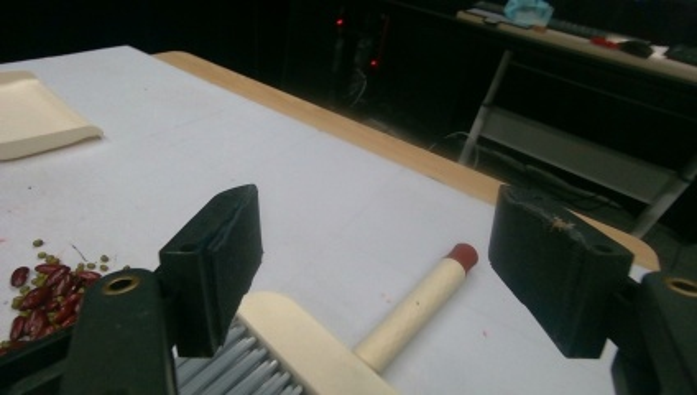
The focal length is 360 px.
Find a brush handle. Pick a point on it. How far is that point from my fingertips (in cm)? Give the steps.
Where the fingertips would meet: pixel (376, 218), depth ≈ 11.2 cm
Brush handle: pixel (380, 346), depth ≈ 22.4 cm
Ahead = object depth − fingertip depth = 22.4 − 11.2 = 11.2 cm
Right of the fingertips ≈ 1.2 cm
Down from the fingertips ≈ 8.7 cm
Straight-line distance = √(ahead² + right² + down²) = √(11.2² + 1.2² + 8.7²) = 14.2 cm
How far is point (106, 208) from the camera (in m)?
0.289
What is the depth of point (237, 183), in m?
0.343
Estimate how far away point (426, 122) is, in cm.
184.7
